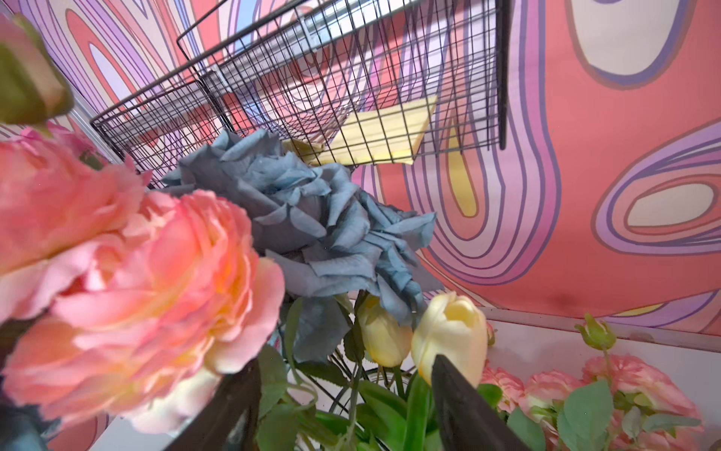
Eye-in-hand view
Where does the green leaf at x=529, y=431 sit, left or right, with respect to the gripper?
right
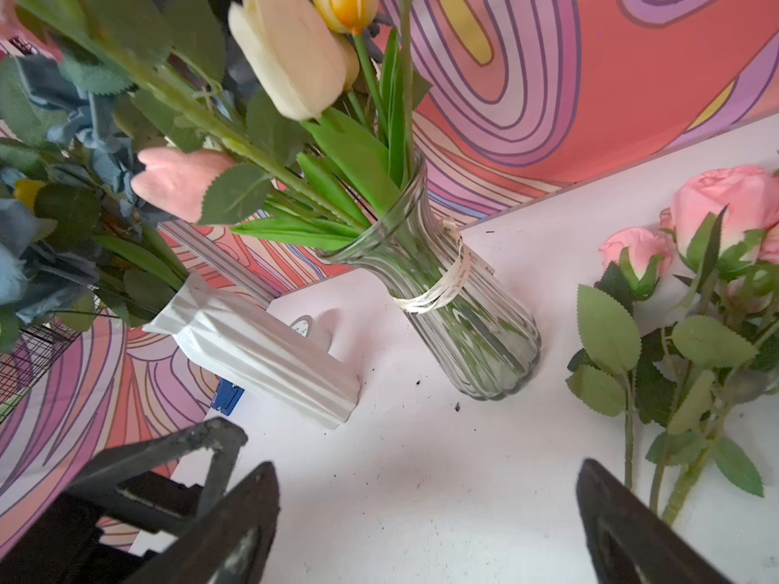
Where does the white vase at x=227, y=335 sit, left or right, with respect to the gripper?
left
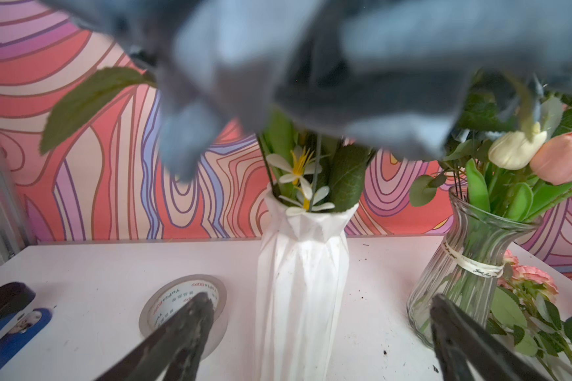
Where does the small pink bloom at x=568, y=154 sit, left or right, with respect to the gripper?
right
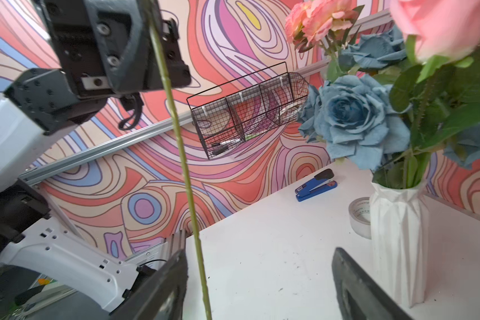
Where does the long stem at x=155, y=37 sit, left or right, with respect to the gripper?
left
